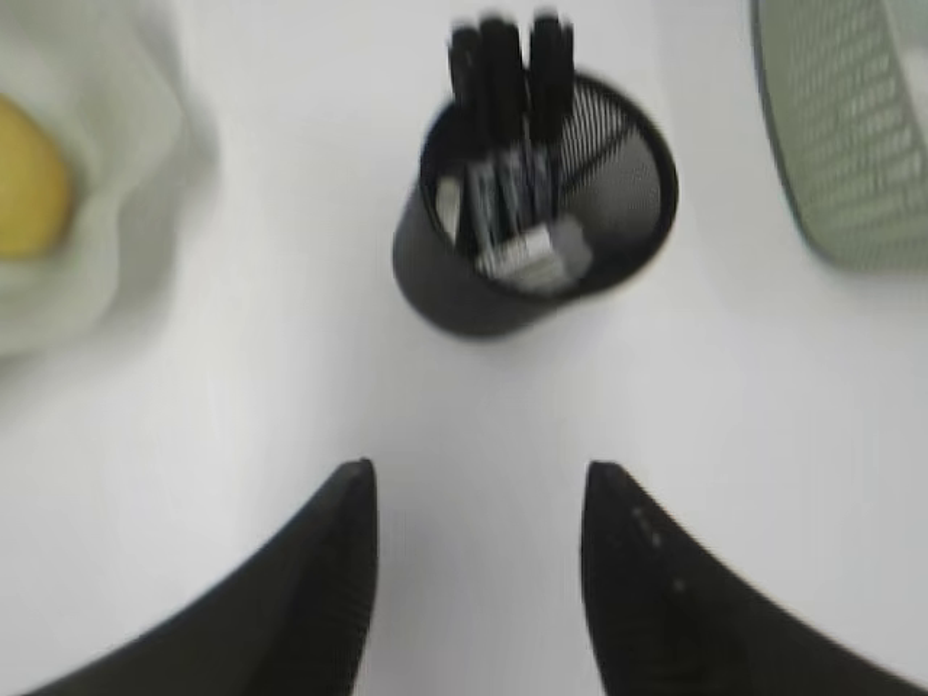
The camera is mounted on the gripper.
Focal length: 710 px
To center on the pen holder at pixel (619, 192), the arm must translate right.
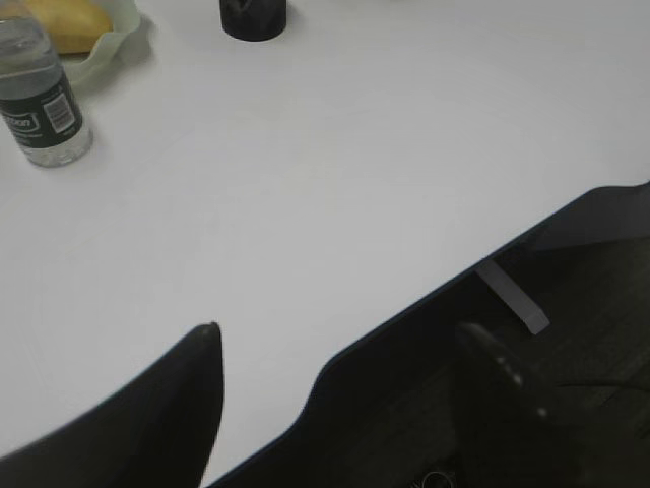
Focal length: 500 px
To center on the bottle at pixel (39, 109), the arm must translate left.
